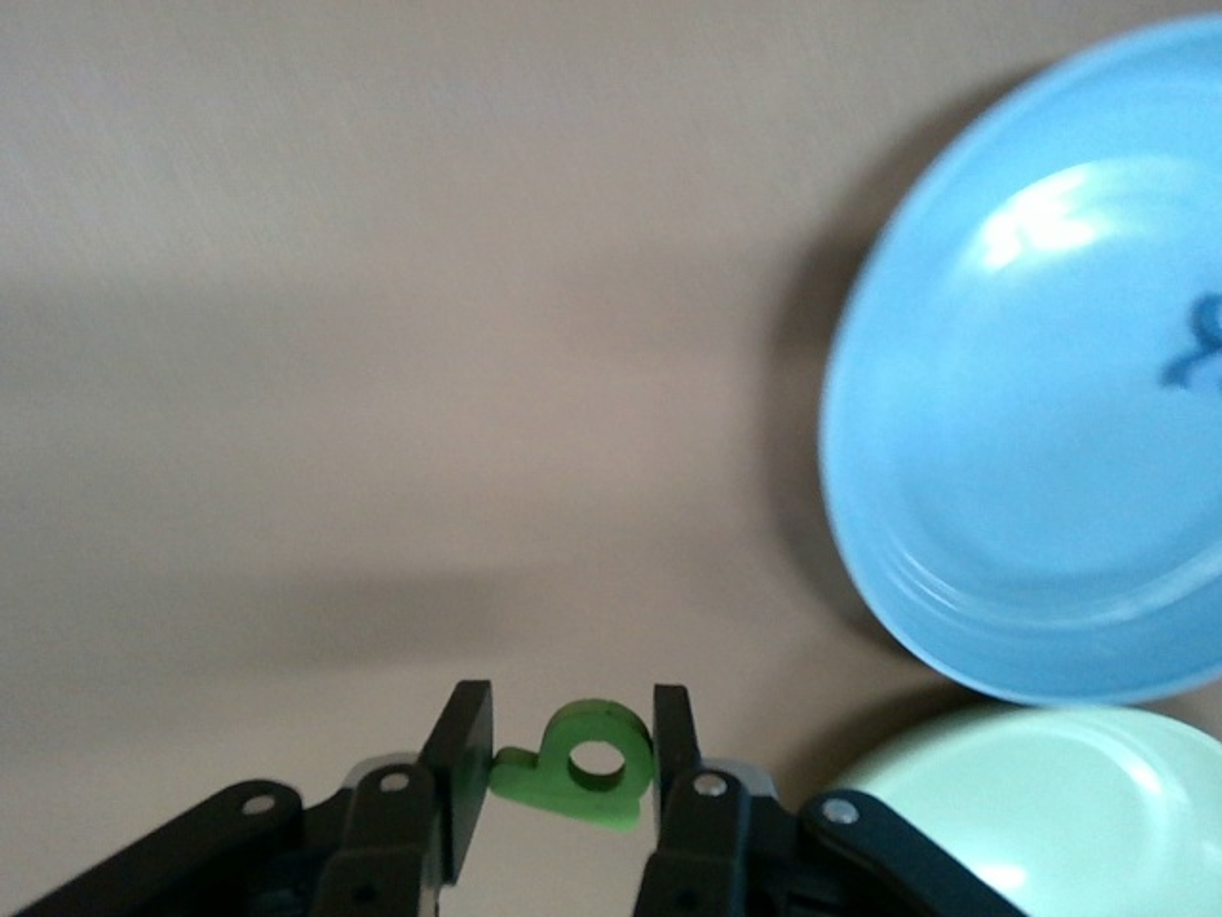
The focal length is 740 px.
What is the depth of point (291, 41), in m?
0.187
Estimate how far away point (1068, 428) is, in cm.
23.3
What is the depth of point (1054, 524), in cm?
24.4
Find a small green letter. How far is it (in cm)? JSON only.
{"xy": [547, 780], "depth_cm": 15.0}
